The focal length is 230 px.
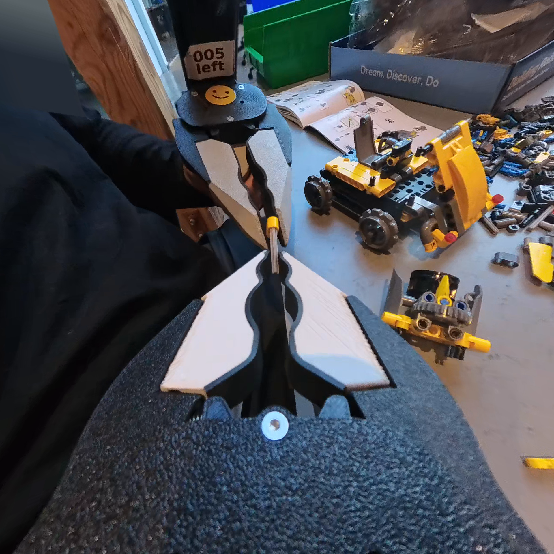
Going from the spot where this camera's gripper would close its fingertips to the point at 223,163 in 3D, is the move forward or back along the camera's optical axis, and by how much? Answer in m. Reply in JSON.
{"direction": "forward", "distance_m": 0.022}

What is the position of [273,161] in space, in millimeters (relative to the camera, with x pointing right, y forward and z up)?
(-3, 178, 89)

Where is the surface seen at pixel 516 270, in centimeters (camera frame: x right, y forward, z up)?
(19.3, 18.8, 0.5)

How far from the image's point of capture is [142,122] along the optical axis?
0.823 meters

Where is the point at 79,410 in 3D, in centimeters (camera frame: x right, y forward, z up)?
(-11.0, 12.9, -7.4)

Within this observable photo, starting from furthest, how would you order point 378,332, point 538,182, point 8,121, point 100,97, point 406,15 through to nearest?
point 100,97 > point 406,15 > point 538,182 > point 8,121 > point 378,332

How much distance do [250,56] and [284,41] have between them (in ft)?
0.431

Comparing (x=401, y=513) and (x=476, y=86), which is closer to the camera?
(x=401, y=513)

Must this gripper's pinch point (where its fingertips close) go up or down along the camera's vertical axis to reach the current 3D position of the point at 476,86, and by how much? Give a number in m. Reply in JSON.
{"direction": "up", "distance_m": 0.241}

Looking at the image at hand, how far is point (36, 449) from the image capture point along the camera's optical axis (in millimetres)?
118

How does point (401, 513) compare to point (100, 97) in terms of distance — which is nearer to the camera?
point (401, 513)

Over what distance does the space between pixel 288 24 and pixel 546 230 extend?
55.2 centimetres

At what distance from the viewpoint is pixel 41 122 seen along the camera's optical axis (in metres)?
0.196

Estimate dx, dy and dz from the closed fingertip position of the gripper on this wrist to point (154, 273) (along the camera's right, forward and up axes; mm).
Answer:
(-98, 35, -12)

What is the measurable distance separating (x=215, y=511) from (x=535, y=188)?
347 mm

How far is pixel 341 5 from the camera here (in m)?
0.451

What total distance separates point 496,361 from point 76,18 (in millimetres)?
1123

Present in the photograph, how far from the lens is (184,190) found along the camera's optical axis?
1.009 ft

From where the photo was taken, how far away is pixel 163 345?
75 mm

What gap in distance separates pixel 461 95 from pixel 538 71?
0.092 m

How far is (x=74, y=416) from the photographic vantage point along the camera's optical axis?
0.419ft

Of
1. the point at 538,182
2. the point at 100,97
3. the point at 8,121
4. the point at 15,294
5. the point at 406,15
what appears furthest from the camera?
the point at 100,97

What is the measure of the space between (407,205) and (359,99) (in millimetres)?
328

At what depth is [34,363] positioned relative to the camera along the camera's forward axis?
0.405 feet

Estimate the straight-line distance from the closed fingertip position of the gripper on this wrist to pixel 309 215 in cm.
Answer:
13.4

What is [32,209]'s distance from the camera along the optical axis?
0.152 metres

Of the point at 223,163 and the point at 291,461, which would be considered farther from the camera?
the point at 223,163
